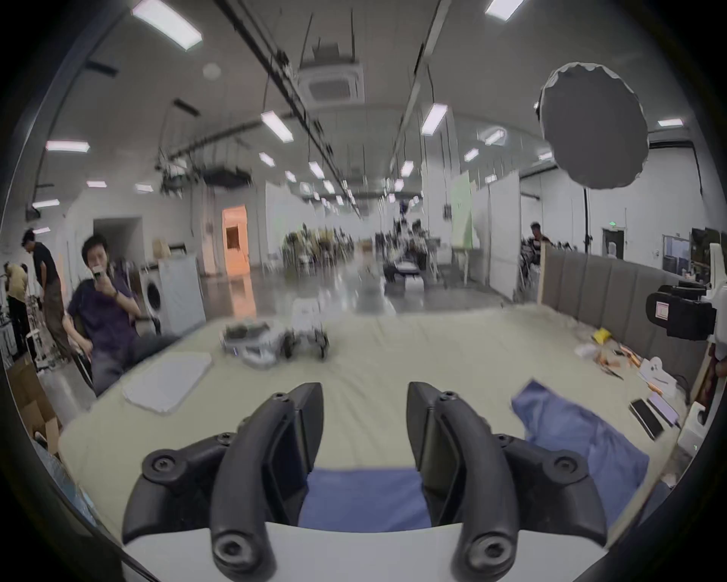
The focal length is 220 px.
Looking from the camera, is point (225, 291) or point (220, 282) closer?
point (225, 291)

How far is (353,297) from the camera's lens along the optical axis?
11.020 ft

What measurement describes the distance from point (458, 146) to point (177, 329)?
316.56 inches

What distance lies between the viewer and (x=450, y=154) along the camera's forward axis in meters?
5.025

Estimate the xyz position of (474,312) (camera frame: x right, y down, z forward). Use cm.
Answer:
(59.4, 11.2, 105.6)

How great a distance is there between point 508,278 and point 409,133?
541.3cm

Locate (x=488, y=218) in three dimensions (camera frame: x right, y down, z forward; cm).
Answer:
(211.4, -123.6, 311.4)

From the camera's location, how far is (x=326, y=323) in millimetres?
1005

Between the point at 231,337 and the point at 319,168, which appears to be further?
the point at 319,168

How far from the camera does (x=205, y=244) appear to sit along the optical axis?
5.633m

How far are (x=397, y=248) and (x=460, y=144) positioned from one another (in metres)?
4.698

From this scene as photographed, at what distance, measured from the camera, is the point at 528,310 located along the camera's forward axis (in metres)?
0.977

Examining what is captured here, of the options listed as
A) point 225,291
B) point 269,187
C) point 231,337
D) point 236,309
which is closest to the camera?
point 231,337

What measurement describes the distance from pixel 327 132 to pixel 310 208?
2.656 m

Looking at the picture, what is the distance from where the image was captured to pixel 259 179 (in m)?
6.059

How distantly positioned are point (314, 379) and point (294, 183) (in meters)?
7.535

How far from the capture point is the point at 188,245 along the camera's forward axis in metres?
5.380

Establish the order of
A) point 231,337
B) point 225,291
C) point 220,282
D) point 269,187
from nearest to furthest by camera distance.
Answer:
point 231,337 → point 225,291 → point 220,282 → point 269,187

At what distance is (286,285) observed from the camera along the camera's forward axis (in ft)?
14.331

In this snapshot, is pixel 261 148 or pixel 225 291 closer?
pixel 225 291

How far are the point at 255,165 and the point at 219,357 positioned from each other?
7479 millimetres

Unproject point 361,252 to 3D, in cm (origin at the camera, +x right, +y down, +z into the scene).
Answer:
(-9.4, -126.3, 684.6)

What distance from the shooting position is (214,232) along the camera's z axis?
5998 mm
